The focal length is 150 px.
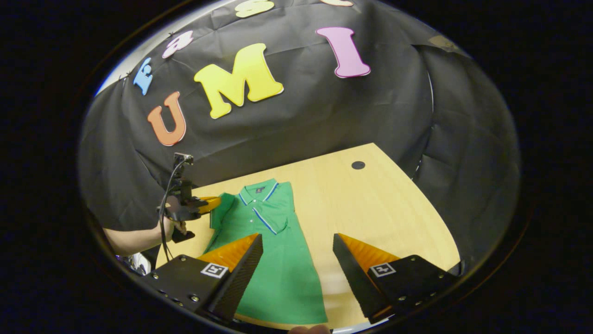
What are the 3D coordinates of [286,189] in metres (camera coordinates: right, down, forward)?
(-0.041, 0.077, 0.549)

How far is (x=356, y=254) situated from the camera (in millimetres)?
97

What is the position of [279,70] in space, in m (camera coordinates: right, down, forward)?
(-0.067, -0.437, 0.442)

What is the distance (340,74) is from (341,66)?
4.3 cm

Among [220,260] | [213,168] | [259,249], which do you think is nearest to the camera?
[220,260]

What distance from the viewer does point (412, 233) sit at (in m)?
0.26

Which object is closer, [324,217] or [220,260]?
[220,260]

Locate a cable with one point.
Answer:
(161, 223)

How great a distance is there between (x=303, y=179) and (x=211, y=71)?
680mm

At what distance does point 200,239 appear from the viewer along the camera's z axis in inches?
16.87

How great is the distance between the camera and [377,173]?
1.575ft

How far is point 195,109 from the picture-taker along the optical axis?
1.689 ft

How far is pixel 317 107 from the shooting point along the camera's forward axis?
0.54 m

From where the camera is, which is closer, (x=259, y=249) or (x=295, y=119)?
(x=259, y=249)

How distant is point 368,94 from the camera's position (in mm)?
487

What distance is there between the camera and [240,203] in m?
0.55

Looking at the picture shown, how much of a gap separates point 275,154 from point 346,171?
1.084 feet

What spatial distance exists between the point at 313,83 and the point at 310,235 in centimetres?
58.2
